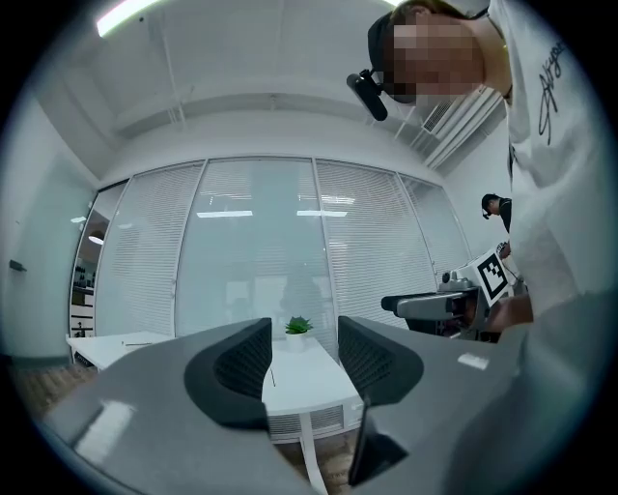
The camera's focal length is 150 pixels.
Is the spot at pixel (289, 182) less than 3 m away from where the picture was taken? Yes.
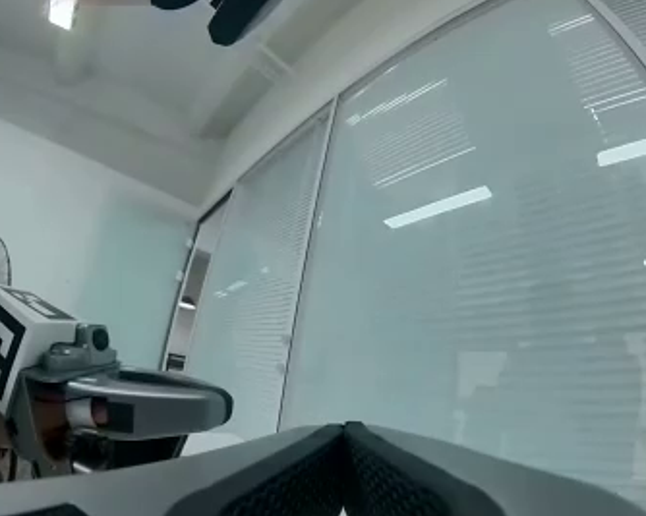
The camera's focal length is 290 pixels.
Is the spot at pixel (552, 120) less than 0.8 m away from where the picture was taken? Yes.
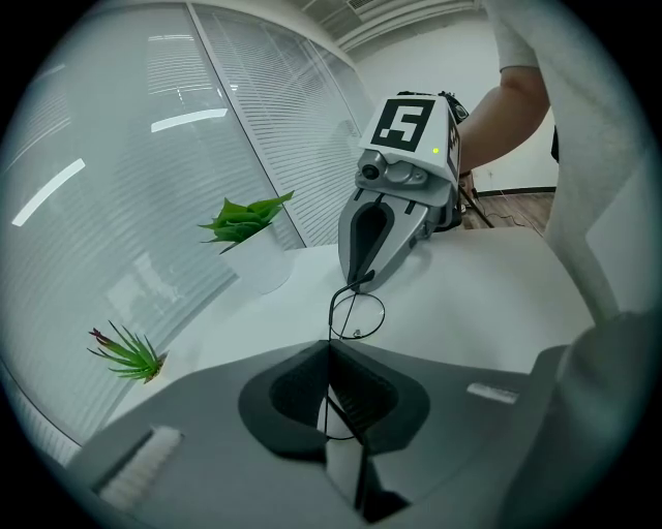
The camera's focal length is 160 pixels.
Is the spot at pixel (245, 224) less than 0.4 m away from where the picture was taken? Yes.
